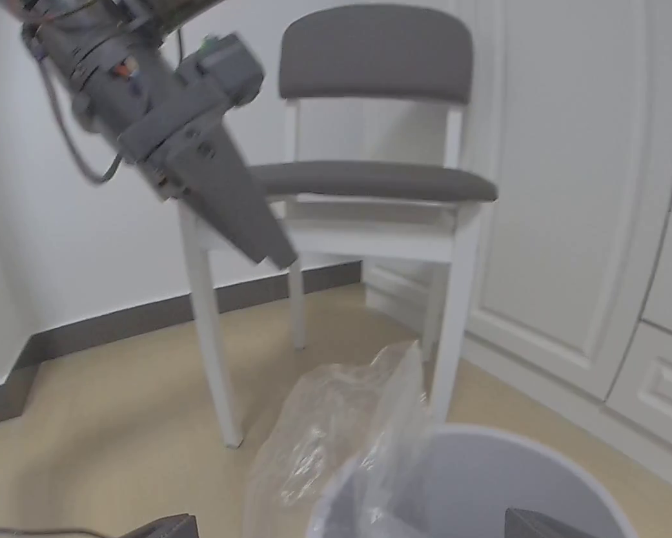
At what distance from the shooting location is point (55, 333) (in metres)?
0.815

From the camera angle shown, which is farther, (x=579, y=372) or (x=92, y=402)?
(x=92, y=402)

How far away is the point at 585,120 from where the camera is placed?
486mm

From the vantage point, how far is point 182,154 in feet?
0.447

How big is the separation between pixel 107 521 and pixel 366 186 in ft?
1.915

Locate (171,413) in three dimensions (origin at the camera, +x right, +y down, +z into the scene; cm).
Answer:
(-34.6, 28.3, 60.5)

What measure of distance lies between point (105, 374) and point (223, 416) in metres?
0.487

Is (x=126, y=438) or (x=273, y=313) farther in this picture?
(x=273, y=313)

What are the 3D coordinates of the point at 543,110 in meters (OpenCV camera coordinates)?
(0.371, -0.309, 0.550)

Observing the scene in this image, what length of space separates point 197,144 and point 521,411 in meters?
0.727

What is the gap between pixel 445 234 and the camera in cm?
35.4

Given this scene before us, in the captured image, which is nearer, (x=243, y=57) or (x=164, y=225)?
(x=243, y=57)

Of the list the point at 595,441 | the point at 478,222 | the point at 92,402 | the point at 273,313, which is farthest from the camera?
the point at 273,313

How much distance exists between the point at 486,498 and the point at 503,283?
51.9 centimetres

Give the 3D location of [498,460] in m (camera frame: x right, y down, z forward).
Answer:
(0.142, 0.158, 0.237)

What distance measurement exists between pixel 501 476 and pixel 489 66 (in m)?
0.735

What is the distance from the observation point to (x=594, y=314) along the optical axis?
0.507 metres

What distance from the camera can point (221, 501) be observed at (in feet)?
1.333

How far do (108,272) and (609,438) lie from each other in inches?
51.77

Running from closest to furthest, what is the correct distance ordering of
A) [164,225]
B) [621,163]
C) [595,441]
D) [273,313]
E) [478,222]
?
[478,222] < [621,163] < [595,441] < [164,225] < [273,313]

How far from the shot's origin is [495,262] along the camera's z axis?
68.9cm

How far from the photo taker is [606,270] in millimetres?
485

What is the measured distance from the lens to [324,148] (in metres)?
1.051
